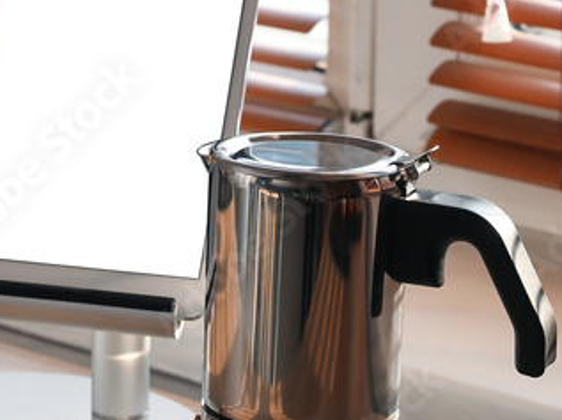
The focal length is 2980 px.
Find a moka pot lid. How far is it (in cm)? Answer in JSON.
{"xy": [318, 158], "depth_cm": 128.7}
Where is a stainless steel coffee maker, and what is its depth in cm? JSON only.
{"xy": [325, 351], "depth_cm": 126.8}
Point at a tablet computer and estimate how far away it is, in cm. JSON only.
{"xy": [96, 107], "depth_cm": 142.0}
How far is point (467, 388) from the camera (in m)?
1.440
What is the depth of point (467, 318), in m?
1.532
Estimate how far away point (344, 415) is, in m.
1.273
